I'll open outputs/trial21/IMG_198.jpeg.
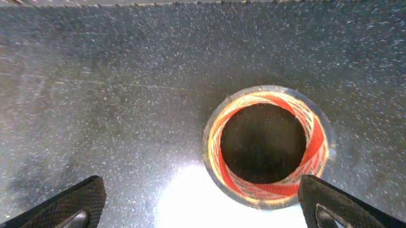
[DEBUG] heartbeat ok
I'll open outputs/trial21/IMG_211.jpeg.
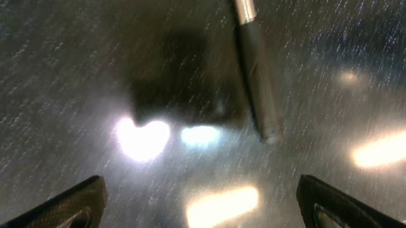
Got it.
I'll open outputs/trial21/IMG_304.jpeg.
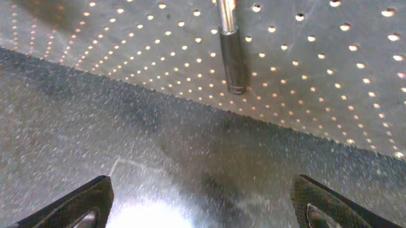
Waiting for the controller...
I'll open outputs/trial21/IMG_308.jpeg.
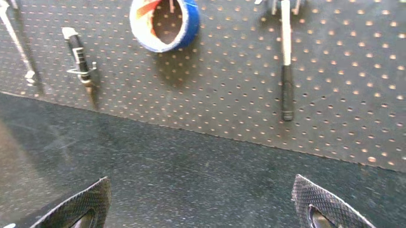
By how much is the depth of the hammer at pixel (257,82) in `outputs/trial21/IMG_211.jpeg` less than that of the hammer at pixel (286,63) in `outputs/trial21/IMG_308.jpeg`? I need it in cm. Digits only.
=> 15
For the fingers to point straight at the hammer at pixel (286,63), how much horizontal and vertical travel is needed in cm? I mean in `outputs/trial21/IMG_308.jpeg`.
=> 11 right / 0 up
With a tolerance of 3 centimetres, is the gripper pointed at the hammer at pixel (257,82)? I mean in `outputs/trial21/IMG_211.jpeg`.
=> No
